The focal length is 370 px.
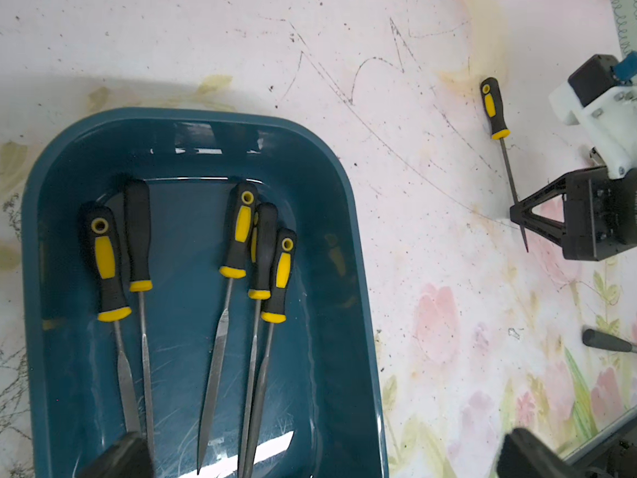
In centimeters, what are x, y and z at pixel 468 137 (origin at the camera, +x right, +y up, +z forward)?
(15.6, 9.8, 38.2)

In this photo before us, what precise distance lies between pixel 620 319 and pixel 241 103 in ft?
1.702

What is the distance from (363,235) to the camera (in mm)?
310

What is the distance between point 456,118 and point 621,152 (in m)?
0.142

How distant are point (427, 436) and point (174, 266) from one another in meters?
0.245

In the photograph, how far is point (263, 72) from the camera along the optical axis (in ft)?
0.946

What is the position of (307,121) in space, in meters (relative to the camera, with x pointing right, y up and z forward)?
(-0.009, 0.089, 0.300)

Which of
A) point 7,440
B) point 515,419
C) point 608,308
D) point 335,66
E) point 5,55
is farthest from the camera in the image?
point 608,308

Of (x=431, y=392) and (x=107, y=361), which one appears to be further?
(x=431, y=392)

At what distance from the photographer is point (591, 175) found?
28.6 cm

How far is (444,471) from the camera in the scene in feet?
1.040

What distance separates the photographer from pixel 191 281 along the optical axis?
9.60 inches

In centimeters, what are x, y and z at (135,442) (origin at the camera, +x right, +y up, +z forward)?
(-4.4, -4.6, 9.0)

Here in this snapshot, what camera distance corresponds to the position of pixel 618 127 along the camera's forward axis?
295 mm

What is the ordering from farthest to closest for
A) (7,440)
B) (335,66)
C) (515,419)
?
1. (515,419)
2. (335,66)
3. (7,440)

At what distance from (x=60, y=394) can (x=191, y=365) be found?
0.235 feet

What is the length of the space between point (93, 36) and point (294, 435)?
0.923ft

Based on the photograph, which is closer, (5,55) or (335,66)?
(5,55)

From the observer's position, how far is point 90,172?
0.686 feet

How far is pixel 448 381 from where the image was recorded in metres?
0.332

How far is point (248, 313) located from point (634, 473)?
42.2 cm

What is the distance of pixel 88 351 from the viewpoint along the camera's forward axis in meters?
0.213

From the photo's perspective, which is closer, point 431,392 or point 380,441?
point 380,441
